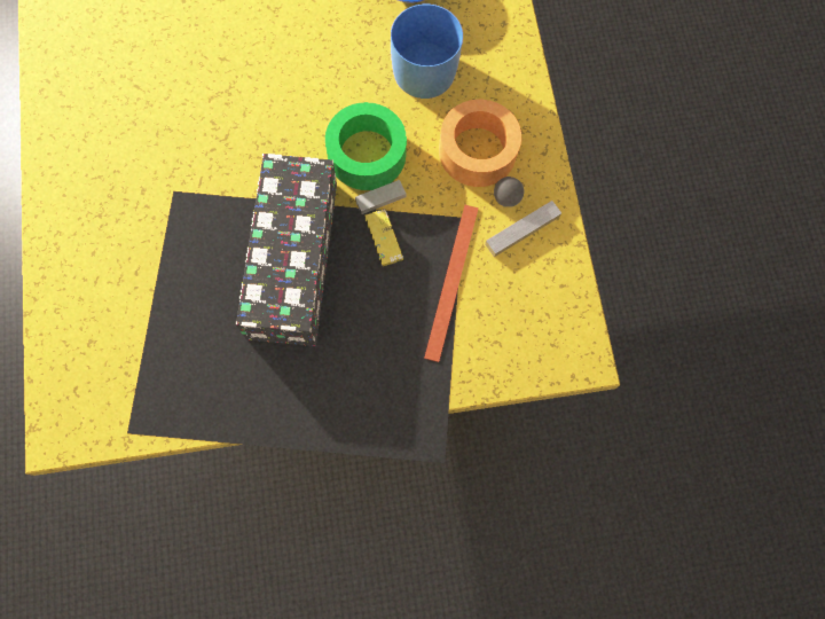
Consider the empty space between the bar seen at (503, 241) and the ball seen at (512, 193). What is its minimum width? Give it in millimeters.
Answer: 21
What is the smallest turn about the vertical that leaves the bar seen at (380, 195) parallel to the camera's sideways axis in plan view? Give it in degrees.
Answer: 24
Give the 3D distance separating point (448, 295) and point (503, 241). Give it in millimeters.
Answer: 109
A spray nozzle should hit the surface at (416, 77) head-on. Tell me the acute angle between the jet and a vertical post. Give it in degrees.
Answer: 89
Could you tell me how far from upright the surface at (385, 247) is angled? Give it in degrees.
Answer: 90
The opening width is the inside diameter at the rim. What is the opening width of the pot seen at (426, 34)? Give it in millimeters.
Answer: 99
